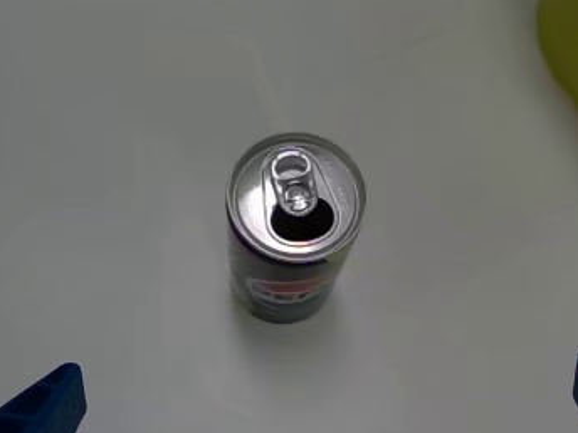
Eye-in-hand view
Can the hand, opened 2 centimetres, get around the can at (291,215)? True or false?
False
